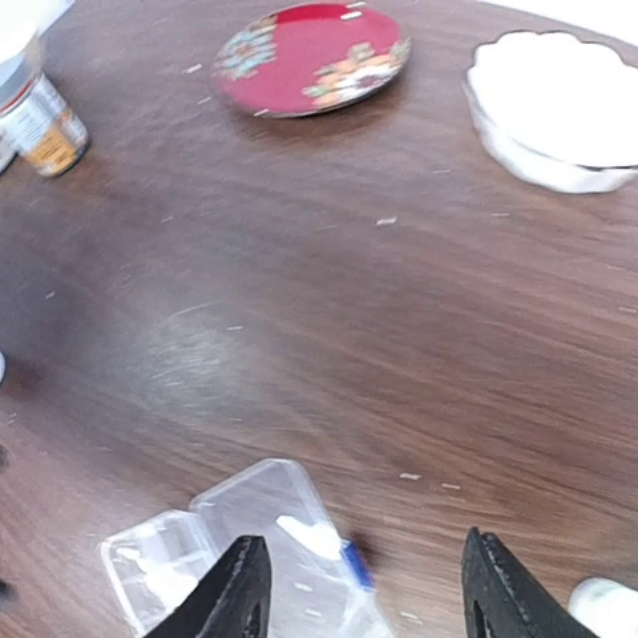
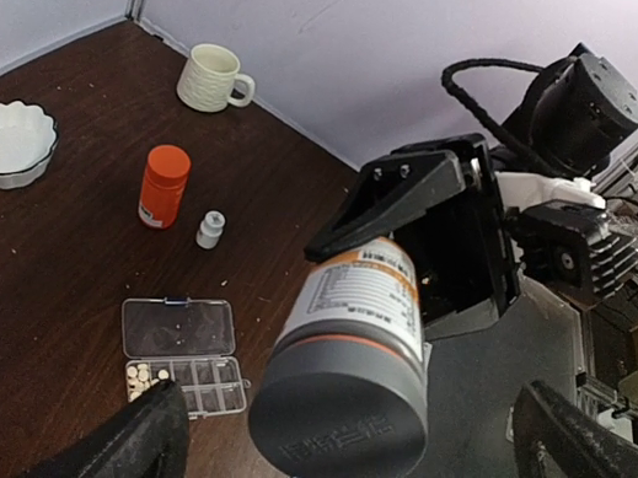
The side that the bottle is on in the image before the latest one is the left.
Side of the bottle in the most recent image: left.
